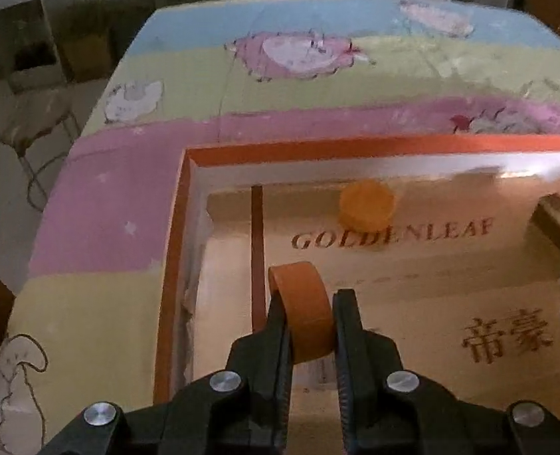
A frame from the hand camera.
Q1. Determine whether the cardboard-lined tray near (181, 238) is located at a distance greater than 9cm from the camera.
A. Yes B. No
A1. A

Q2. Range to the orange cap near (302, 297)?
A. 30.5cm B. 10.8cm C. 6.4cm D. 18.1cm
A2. B

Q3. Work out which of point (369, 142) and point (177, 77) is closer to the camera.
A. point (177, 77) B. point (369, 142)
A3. B

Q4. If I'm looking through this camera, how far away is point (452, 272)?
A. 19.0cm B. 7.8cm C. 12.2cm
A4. A

